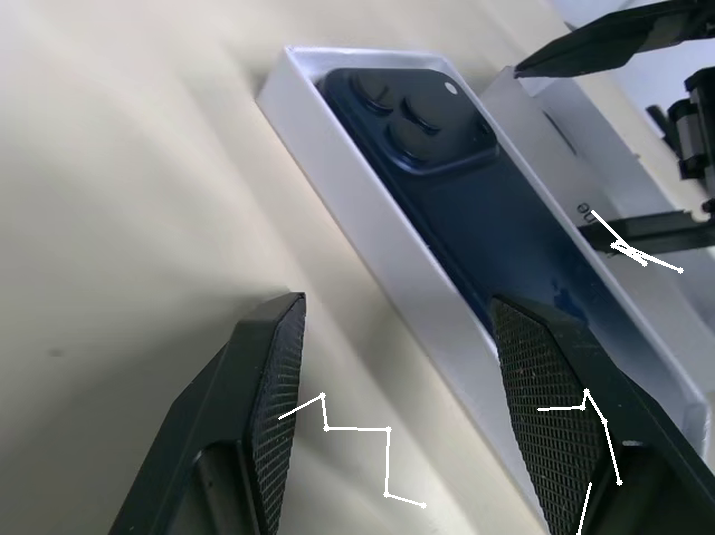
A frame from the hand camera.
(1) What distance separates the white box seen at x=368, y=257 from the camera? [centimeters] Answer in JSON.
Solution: {"answer_cm": 12.8}
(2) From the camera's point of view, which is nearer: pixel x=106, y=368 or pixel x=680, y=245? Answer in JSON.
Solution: {"answer": "pixel x=106, y=368"}
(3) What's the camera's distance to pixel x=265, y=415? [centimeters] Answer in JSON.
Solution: {"answer_cm": 6.6}
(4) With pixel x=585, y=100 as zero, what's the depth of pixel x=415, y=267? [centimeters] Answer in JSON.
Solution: {"answer_cm": -13.7}
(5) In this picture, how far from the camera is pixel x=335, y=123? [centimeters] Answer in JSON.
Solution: {"answer_cm": 12.1}
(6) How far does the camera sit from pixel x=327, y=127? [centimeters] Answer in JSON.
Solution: {"answer_cm": 12.3}
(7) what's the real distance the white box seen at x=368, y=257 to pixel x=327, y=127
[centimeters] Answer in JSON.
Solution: {"answer_cm": 3.9}
